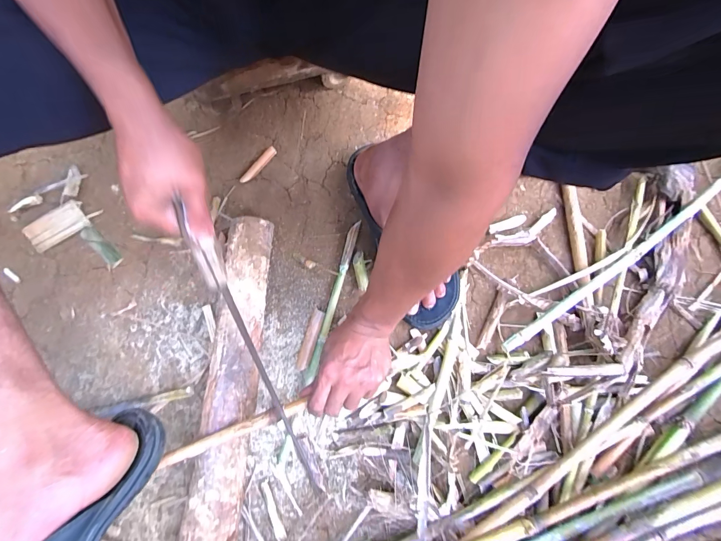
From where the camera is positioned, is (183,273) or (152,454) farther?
(183,273)

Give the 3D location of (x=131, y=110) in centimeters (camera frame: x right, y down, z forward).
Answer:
(-17.8, -12.4, 27.4)

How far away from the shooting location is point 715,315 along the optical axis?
533mm

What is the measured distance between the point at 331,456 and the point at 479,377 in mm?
230

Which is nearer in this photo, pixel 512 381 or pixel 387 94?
pixel 512 381

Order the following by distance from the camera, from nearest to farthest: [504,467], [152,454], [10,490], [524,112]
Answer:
[524,112], [10,490], [152,454], [504,467]

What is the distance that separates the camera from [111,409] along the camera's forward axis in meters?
0.47

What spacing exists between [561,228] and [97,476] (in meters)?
0.68

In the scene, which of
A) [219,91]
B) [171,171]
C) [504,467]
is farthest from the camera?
[219,91]

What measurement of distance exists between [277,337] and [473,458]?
320 millimetres

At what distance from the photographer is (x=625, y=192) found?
1.885 ft

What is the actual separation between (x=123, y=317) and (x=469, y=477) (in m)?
0.54

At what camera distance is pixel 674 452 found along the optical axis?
1.510ft

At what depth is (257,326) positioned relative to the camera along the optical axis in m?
0.47

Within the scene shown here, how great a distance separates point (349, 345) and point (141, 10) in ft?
1.26

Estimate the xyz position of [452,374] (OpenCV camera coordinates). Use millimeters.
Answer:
(128, 145, 493)

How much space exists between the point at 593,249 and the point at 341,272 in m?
0.39

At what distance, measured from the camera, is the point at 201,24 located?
1.102 feet

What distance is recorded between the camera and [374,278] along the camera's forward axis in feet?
1.24

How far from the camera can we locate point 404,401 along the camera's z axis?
476 mm

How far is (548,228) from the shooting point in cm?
56.1

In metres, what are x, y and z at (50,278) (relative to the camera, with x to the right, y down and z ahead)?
(-0.463, 0.012, 0.527)

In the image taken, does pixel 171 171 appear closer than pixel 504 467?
Yes
